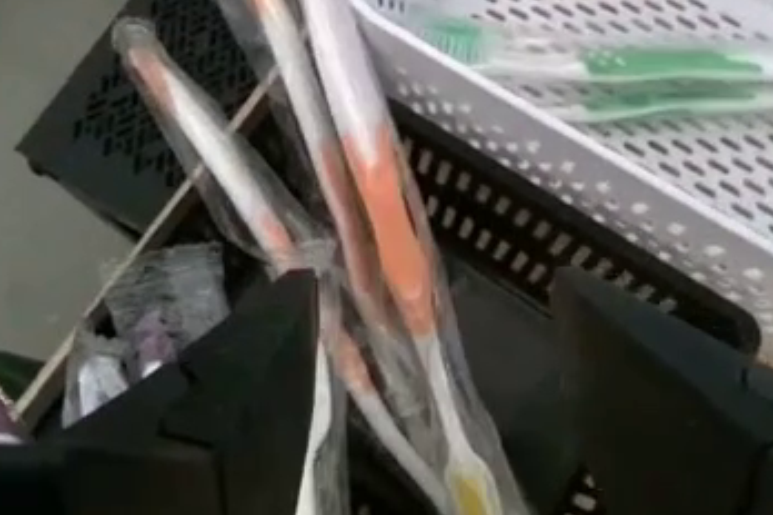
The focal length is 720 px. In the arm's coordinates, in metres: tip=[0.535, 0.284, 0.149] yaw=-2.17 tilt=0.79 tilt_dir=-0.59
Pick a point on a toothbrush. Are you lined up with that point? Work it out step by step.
Toothbrush: pixel (340, 49)
Going straight down, the gripper lands at: (406, 388)
Error right in the picture: about -0.018 m
Error up in the picture: about 0.083 m
Picture right, in the arm's axes = (cos(yaw), sin(yaw)) = (cos(-2.17), sin(-2.17)) = (-0.564, -0.826)
Picture up, in the arm's axes = (-sin(yaw), cos(yaw)) = (0.826, -0.564)
Move = error right * picture right + error up * picture up = -0.018 * (-0.564, -0.826) + 0.083 * (0.826, -0.564) = (0.079, -0.032) m
Target = tip + move = (0.535, 0.284) + (0.079, -0.032) = (0.614, 0.252) m
Distance to move = sqrt(0.079^2 + (-0.032)^2) = 0.085 m
Lined up (within 0.02 m)? 0.085 >= 0.02, so no
